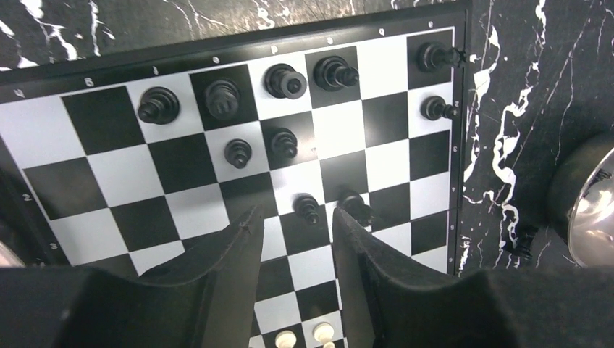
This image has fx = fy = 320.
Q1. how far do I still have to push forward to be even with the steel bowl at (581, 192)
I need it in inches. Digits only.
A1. 2.4

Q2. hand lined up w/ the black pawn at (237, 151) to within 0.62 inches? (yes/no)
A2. No

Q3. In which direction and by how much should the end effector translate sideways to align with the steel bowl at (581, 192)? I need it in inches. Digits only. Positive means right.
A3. 8.5

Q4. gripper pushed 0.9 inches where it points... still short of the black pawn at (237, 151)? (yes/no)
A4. Yes

